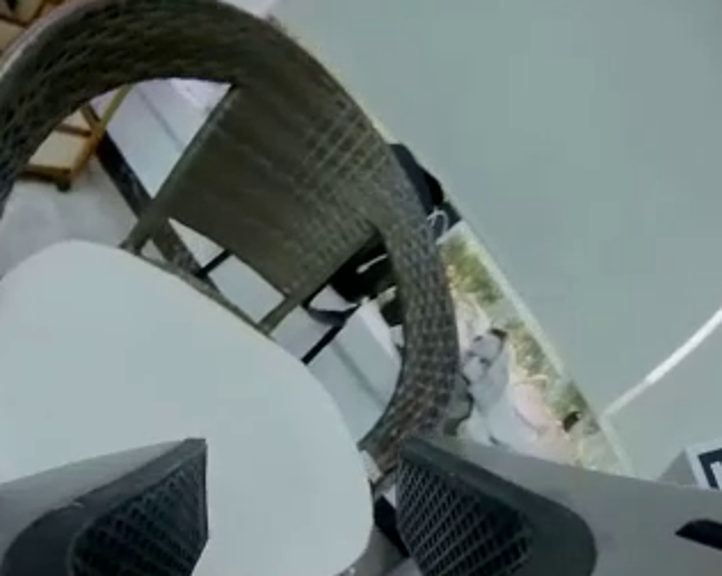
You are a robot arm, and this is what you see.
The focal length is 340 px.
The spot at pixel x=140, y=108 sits 32.1 in from the camera.
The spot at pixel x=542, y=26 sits 32.9 in from the camera.
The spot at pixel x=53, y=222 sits 24.2 in from the camera.
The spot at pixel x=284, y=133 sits 14.9 in from the camera.
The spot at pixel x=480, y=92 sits 35.5 in from the camera.
